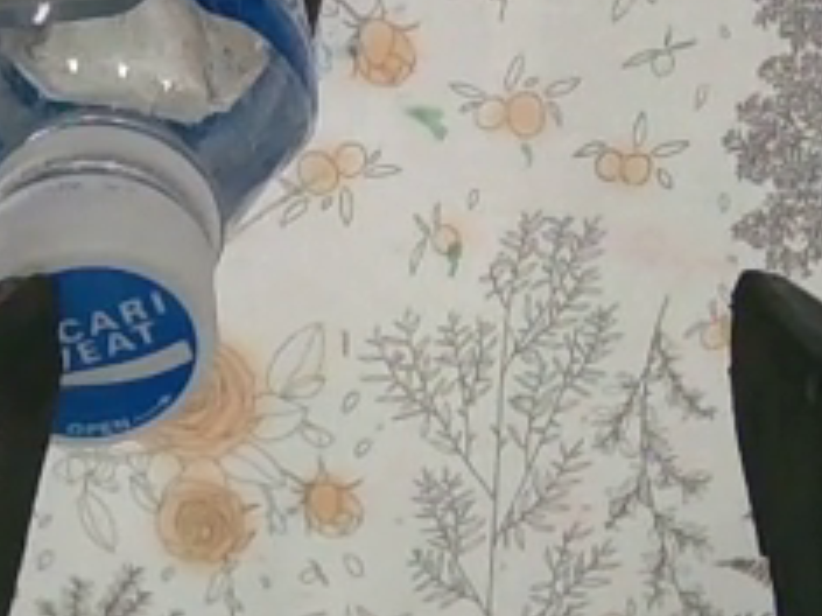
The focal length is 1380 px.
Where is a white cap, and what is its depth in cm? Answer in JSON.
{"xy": [96, 208], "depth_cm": 15.8}
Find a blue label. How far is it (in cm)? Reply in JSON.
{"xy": [127, 330], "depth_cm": 15.6}
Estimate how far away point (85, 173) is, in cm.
16.4
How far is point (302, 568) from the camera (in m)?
0.421
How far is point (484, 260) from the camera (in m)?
0.401
